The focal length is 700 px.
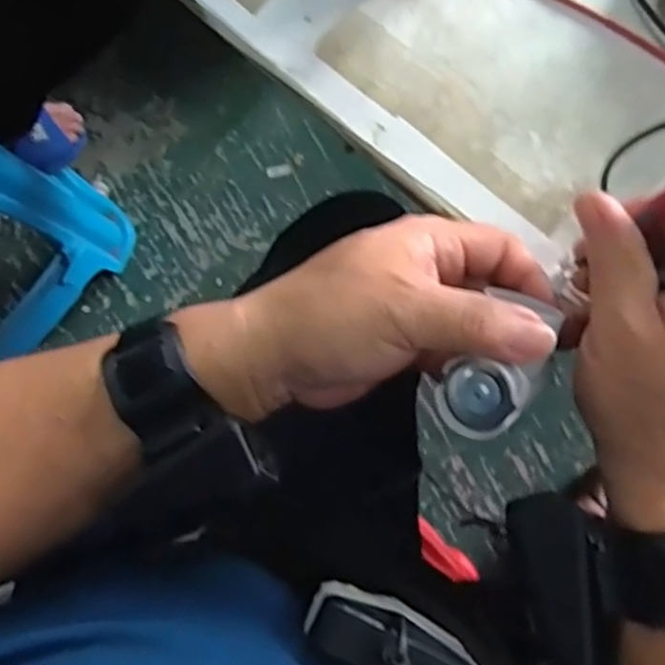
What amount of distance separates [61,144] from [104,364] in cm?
81.2

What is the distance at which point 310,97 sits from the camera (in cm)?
37.6

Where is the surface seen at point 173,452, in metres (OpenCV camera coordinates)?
(-0.067, 0.050, 0.305)

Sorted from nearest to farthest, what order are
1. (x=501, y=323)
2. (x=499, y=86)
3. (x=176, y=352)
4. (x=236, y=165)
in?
(x=501, y=323) < (x=176, y=352) < (x=499, y=86) < (x=236, y=165)

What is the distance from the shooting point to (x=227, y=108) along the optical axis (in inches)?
45.61

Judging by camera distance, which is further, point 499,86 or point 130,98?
point 130,98

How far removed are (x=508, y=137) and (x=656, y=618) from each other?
0.766 ft

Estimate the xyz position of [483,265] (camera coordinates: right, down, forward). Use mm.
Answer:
(70, -32, 318)

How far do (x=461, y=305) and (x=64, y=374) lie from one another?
0.555 ft

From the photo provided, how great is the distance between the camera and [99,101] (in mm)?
1172

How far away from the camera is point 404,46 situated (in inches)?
14.65

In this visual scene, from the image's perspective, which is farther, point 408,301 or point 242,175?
point 242,175

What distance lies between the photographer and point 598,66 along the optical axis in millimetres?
362

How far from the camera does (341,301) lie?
28.1cm

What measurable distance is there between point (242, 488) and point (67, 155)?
2.879 ft

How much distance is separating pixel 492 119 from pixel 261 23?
13.8 centimetres

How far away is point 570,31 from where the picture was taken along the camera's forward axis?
367mm

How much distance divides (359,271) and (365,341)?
28 mm

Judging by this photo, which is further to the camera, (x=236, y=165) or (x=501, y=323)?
(x=236, y=165)

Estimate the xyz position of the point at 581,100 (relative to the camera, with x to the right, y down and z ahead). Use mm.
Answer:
(133, -125, 359)

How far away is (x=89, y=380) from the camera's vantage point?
11.91 inches

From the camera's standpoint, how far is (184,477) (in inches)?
12.03

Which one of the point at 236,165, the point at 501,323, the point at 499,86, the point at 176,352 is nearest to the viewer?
the point at 501,323
